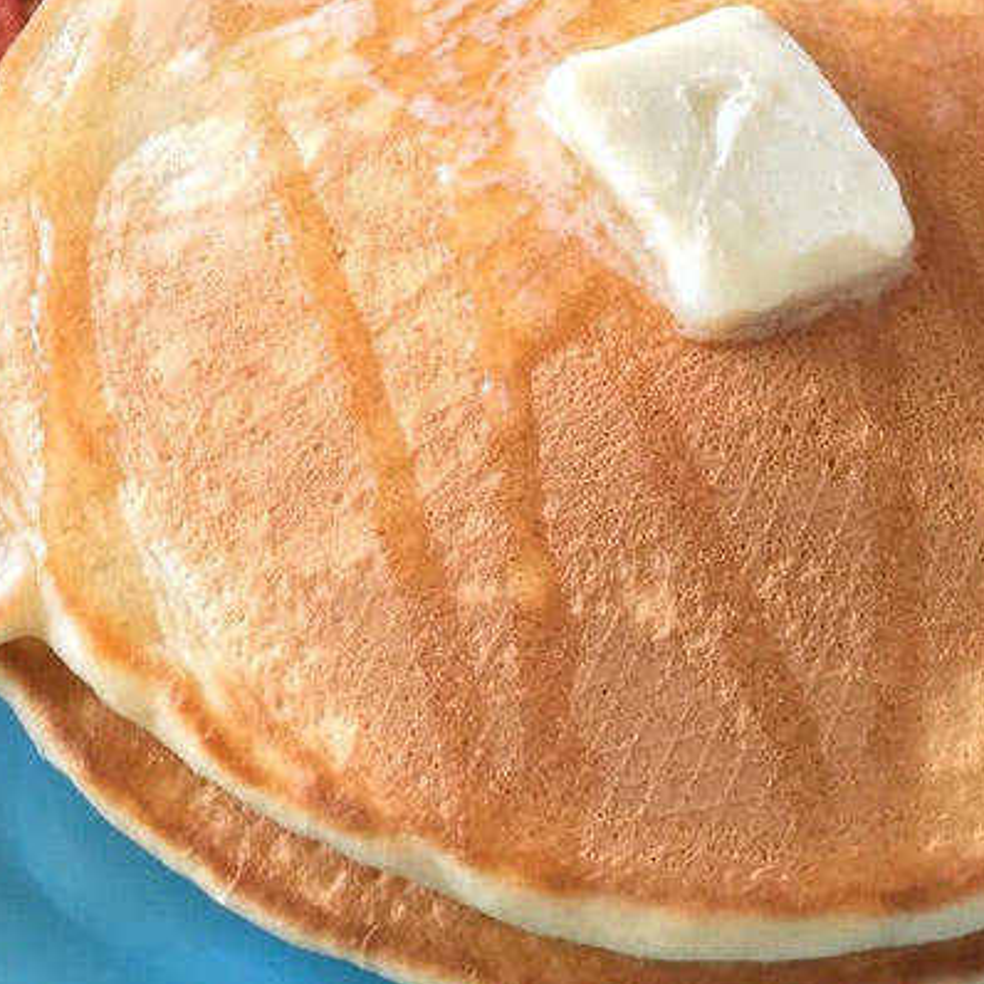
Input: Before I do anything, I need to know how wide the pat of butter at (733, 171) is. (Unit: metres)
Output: 0.022
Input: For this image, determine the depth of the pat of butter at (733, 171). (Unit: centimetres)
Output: 21.8
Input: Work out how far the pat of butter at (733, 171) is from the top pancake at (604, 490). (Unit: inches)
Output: 1.1
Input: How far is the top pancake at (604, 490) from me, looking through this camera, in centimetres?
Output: 21.5
